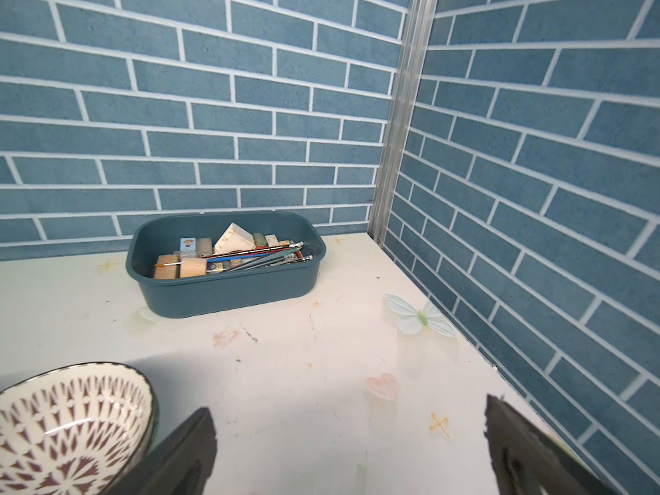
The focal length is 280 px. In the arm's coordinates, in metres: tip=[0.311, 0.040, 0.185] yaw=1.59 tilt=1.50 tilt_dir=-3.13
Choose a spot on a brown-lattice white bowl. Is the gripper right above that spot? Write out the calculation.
Brown-lattice white bowl: pixel (55, 437)
Going straight down, the gripper lands: below the image
Offset right in the image ≈ -0.197 m
Offset up in the image ≈ 0.055 m
Image right, in the arm's axes = (cos(yaw), sin(yaw)) = (cos(1.59), sin(1.59)) = (-0.019, 1.000)
Image up, in the arm's axes = (-sin(yaw), cos(yaw)) = (-1.000, -0.019)
Move = offset right × image right + offset up × image up = -0.197 × (-0.019, 1.000) + 0.055 × (-1.000, -0.019) = (-0.051, -0.198) m
New position = tip + move = (0.311, 0.040) + (-0.051, -0.198) = (0.260, -0.158) m
Distance to move = √((-0.051)² + (-0.198)²) = 0.204 m
Lined up (within 0.02 m)? 0.204 ≥ 0.02, so no
